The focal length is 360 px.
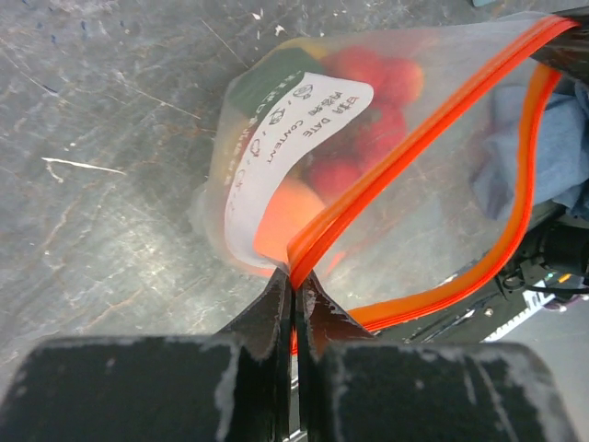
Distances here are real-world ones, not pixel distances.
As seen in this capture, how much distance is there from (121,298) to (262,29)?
30.3 cm

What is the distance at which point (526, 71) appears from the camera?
455 millimetres

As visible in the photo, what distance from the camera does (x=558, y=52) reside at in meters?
0.140

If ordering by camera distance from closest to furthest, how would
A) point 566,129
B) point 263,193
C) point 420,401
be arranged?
point 420,401
point 263,193
point 566,129

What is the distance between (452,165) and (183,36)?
1.096 feet

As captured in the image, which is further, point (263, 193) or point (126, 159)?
point (126, 159)

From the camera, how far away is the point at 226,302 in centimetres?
38.6

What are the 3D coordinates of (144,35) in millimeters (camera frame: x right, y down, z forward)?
(-144, -171, 329)

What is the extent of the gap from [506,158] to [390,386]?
17.73 inches

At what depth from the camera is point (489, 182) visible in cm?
44.6

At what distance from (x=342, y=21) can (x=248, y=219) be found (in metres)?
0.304

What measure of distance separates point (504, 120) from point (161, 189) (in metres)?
0.408

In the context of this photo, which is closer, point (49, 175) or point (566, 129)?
point (49, 175)

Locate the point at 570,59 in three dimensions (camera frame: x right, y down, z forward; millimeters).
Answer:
(106, -63, 140)

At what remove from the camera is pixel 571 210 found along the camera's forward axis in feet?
1.517

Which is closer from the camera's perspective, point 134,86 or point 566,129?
point 134,86

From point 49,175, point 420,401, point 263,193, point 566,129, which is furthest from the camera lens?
point 566,129

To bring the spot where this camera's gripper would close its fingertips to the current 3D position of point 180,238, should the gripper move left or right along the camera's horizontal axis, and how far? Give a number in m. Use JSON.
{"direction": "left", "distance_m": 0.118}

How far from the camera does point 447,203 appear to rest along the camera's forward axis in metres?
0.449

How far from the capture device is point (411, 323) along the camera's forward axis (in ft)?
1.502

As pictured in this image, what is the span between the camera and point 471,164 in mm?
451

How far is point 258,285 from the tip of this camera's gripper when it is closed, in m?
0.253

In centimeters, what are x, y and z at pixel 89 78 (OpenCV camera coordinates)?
(-19.0, -12.8, 32.1)

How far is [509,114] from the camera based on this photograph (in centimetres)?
43.7

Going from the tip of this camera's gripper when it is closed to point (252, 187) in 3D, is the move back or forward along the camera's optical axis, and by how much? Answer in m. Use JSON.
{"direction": "forward", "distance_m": 0.020}

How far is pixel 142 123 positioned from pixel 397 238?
1.004 ft

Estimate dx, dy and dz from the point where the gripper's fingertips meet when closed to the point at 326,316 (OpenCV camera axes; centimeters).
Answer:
(0.9, 0.4, -6.1)
